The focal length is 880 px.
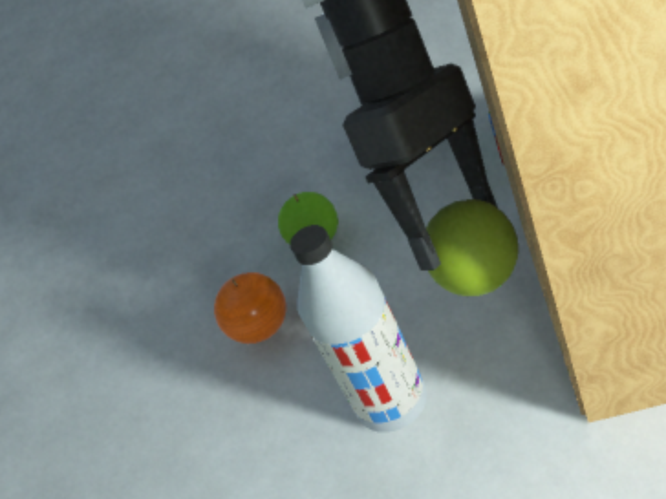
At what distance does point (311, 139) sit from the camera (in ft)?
3.723

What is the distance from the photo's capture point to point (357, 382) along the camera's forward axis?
73.0cm

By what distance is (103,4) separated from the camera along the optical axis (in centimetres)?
170.7

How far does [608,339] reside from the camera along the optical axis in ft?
2.117

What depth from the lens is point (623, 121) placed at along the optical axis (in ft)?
1.685

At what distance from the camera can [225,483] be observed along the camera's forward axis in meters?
0.800

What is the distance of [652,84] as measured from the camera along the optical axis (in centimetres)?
49.7

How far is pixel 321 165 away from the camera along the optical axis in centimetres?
108.9

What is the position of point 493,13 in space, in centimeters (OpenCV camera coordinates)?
(8.5, -12.6, 46.3)

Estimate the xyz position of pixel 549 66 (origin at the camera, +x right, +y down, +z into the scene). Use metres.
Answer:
(0.121, -0.102, 0.486)

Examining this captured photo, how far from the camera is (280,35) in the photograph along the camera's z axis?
136.6 cm

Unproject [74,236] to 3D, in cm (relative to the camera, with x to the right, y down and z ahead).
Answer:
(-34.0, -1.7, 116.6)
